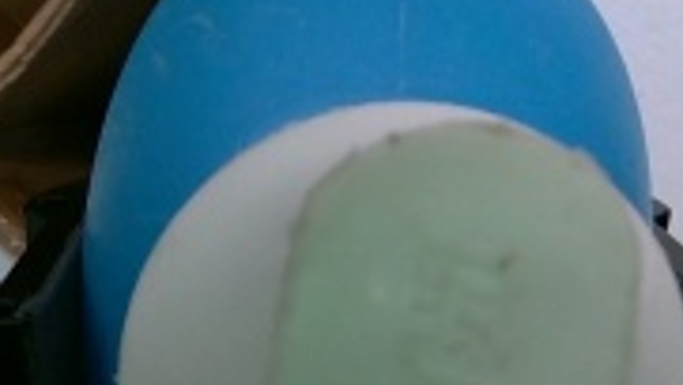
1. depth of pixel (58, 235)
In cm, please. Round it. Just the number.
9
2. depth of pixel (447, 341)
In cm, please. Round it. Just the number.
6
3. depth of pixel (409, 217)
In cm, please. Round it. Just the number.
6
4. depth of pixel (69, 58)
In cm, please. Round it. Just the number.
19
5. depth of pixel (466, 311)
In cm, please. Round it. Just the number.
6
